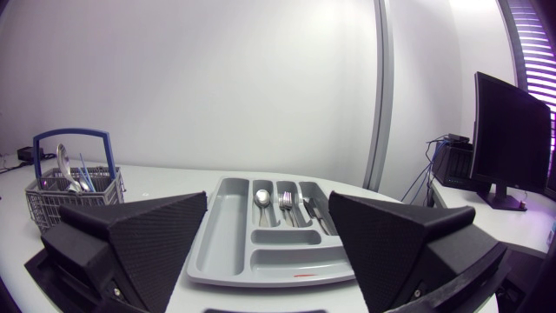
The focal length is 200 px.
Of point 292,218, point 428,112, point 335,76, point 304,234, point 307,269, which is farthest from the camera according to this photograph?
point 428,112

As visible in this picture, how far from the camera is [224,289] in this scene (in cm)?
22.9

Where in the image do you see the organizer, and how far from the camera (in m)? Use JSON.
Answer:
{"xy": [270, 239], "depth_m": 0.336}

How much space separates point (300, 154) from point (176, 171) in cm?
52.3

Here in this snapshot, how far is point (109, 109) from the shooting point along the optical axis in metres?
0.651

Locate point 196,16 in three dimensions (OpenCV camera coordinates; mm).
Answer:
(-306, -545, 654)

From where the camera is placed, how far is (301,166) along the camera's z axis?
2.861ft

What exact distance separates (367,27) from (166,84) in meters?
1.003

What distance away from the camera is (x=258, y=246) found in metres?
0.291

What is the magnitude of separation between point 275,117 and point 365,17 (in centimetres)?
73.9

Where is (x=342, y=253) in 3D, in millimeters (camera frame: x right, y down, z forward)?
(129, 190, 298)

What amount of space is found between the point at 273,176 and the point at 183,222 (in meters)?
0.684

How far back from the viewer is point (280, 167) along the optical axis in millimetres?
853

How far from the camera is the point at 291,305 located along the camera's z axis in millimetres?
209

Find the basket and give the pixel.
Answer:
(75, 188)

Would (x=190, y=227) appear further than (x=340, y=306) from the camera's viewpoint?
No

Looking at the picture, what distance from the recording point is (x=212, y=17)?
0.670 meters

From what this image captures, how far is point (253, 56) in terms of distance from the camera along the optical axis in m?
0.738

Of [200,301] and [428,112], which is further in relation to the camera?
[428,112]
